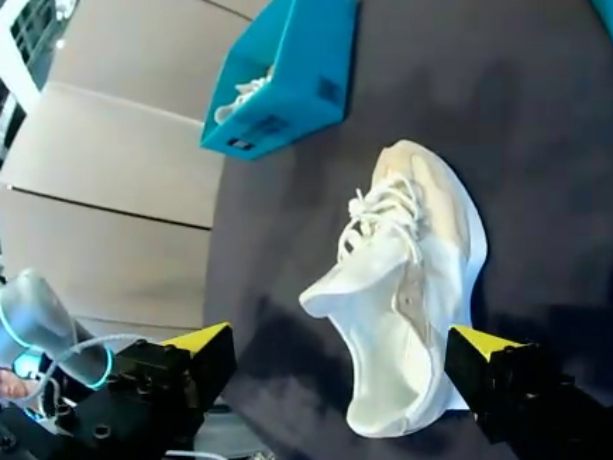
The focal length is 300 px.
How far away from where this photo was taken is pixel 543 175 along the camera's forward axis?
203 millimetres

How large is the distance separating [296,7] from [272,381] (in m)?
0.667

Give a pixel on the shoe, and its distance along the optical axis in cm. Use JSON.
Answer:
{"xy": [413, 256], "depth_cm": 20.5}

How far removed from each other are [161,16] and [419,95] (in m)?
1.899

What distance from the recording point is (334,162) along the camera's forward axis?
0.456 meters

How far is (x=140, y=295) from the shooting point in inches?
60.33

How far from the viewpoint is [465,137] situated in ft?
0.907

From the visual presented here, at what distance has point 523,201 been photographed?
0.218 metres

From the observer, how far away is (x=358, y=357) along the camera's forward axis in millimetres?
244

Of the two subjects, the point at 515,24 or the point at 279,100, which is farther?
the point at 279,100

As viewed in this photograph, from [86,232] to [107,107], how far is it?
763 mm

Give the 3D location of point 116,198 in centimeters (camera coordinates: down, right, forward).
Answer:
(-15.6, -100.9, 132.7)

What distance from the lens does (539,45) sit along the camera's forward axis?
0.199 m

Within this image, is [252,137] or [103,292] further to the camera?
[103,292]

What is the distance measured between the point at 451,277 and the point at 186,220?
1.554m

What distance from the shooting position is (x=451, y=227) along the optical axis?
23.2 centimetres

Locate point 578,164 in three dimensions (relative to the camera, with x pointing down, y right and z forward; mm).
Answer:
(-57, 235, 173)

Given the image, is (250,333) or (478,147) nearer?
(478,147)
